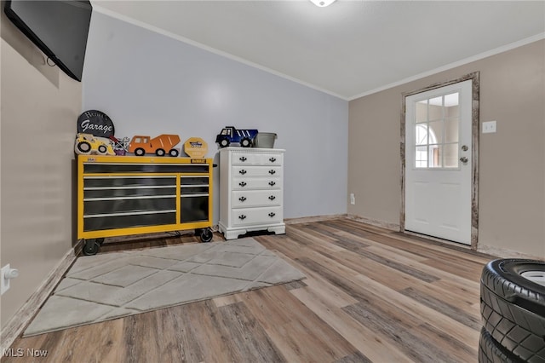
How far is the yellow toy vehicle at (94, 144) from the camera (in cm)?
237.7
